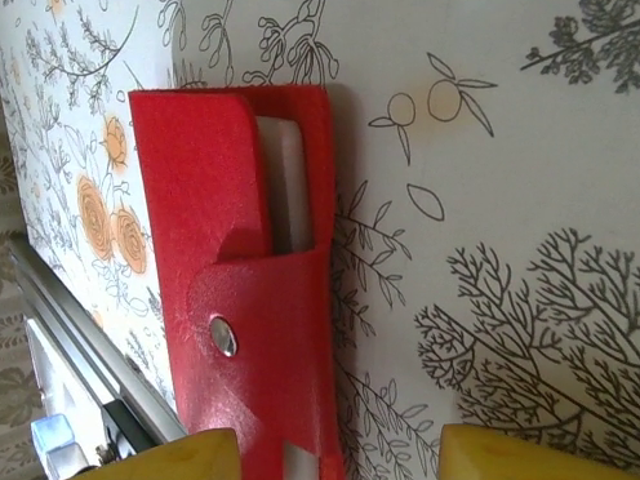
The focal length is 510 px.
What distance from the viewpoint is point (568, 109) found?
0.069 meters

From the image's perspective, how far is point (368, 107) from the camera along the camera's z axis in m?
0.096

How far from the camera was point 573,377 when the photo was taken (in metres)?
0.076

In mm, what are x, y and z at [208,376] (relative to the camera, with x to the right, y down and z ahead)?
(-31, 37, 138)

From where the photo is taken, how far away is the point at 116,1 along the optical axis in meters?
0.165

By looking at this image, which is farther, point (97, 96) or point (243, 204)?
point (97, 96)

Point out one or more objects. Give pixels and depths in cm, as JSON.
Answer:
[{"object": "card holder", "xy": [208, 207], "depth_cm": 11.8}]

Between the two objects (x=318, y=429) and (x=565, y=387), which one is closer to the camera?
(x=565, y=387)

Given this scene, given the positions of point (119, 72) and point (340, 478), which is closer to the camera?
point (340, 478)

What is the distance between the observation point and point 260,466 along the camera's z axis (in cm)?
12.6

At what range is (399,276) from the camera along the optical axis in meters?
0.100

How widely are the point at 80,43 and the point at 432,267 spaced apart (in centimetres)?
17.4

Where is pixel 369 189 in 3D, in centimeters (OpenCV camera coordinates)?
(1.0, -1.0, 10.0)

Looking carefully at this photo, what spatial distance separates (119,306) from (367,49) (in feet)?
0.626

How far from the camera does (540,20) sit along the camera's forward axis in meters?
0.069

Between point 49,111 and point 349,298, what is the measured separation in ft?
0.679

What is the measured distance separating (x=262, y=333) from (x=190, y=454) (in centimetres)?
3.4

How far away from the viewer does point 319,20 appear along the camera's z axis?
100 millimetres
